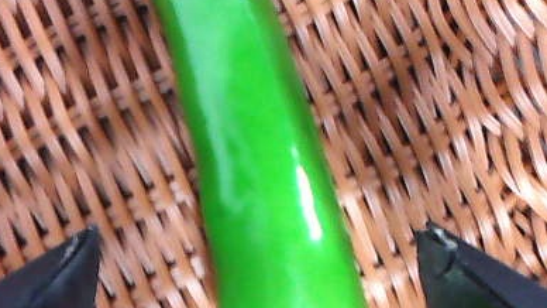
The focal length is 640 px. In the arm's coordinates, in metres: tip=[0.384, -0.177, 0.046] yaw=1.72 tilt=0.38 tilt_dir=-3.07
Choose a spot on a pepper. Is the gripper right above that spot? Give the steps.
Pepper: pixel (251, 199)
Where the gripper would land: (261, 246)
Error right in the picture ≈ -0.002 m
Error up in the picture ≈ 0.010 m
Picture right, in the arm's axes = (cos(yaw), sin(yaw)) = (cos(1.72), sin(1.72)) = (-0.149, 0.989)
Picture up, in the arm's axes = (-sin(yaw), cos(yaw)) = (-0.989, -0.149)
Move = error right · picture right + error up · picture up = -0.002 · (-0.149, 0.989) + 0.010 · (-0.989, -0.149) = (-0.010, -0.003) m
Goal = tip + move = (0.384, -0.177) + (-0.010, -0.003) = (0.374, -0.180) m
Distance to move = √((-0.010)² + (-0.003)²) = 0.010 m
Lined up (within 0.02 m)? 0.010 < 0.02, so yes
